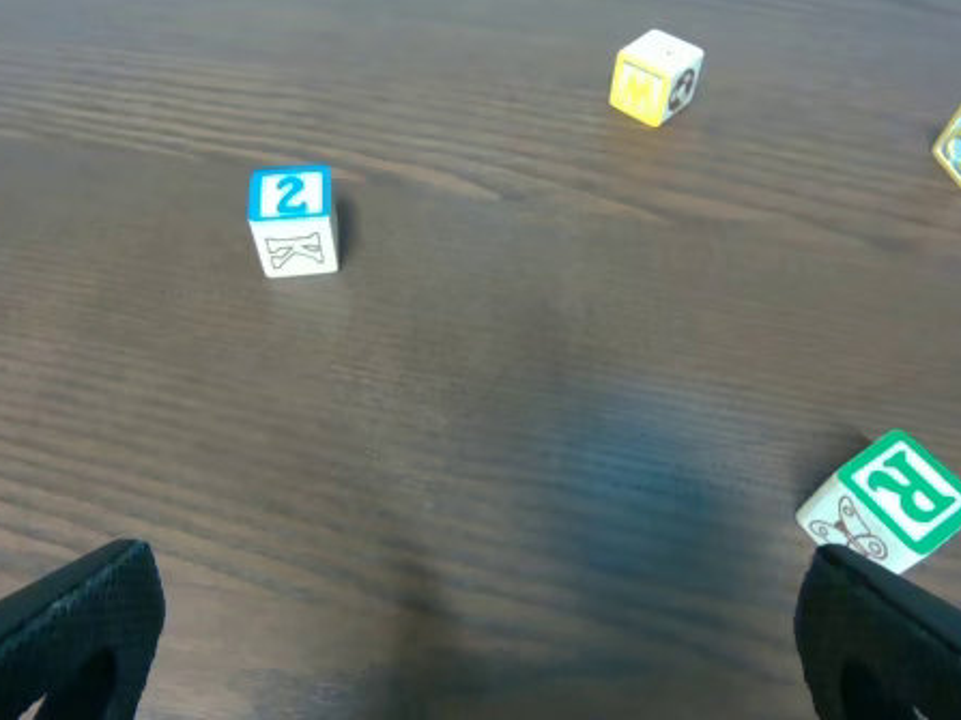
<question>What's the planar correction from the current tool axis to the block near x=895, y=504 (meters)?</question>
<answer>right: 0.117; down: 0.054</answer>
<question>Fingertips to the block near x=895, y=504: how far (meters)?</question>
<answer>0.152</answer>
